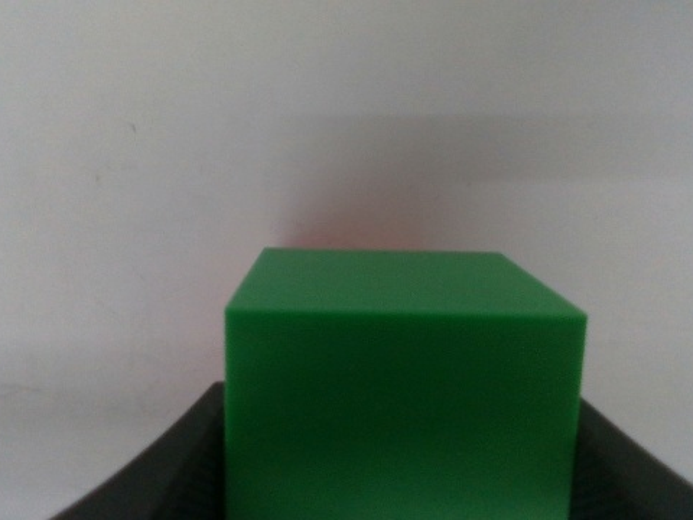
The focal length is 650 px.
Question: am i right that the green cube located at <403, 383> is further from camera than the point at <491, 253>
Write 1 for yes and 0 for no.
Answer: 0

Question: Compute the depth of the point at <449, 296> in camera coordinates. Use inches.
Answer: approximately 4.6in

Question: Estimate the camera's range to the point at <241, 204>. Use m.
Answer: approximately 0.199m

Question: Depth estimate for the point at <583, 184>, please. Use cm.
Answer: approximately 19.8cm

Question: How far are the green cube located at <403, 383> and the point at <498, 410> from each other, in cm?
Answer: approximately 1.6cm

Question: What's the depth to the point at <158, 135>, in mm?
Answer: approximately 197mm

